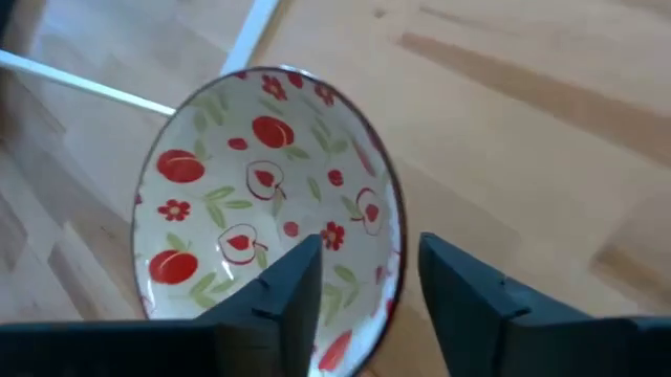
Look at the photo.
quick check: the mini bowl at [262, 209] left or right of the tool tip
Should be left.

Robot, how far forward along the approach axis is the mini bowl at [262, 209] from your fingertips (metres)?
Around 0.063 m to go.

